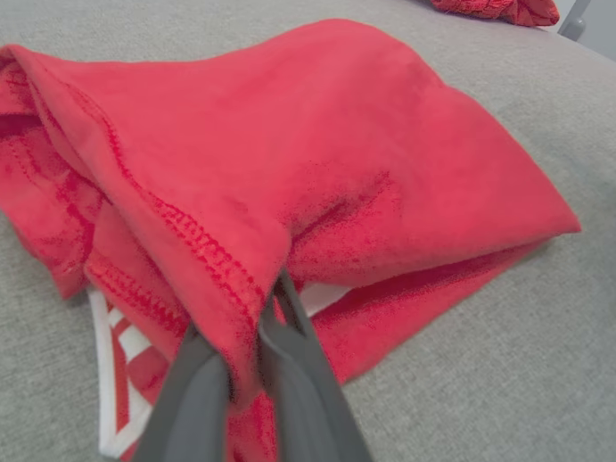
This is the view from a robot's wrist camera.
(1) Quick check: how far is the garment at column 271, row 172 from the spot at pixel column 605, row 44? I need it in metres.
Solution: They're about 1.226 metres apart.
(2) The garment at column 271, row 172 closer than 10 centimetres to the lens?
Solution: No
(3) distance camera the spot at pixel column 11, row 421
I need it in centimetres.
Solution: I'd say 10.9 centimetres.
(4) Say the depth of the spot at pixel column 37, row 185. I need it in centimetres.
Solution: Roughly 13.9 centimetres from the viewpoint.
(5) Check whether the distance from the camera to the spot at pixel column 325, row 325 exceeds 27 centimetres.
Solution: No
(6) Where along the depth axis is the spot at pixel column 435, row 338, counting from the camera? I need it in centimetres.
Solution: I'd say 16.9 centimetres.
